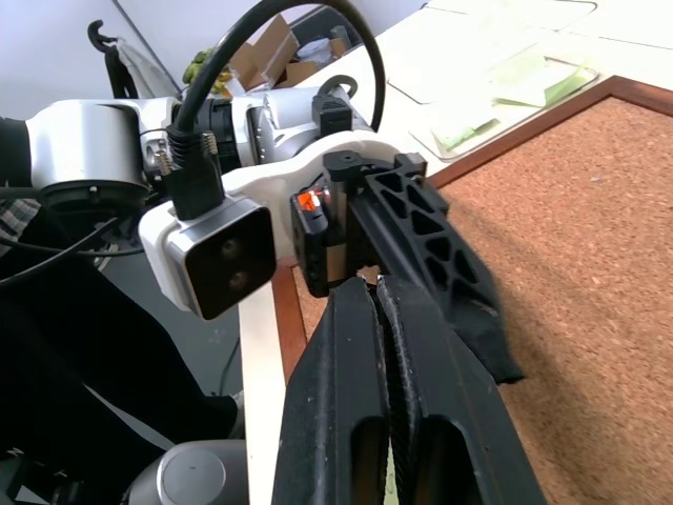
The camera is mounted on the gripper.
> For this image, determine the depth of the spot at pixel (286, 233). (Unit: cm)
About 18 centimetres.
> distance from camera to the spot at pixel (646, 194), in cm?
About 25 centimetres.
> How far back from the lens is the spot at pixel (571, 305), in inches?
About 9 inches.
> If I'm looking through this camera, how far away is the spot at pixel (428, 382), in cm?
About 6 centimetres.
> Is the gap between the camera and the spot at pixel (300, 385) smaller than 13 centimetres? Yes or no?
Yes.
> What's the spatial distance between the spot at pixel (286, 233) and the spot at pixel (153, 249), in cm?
About 5 centimetres.
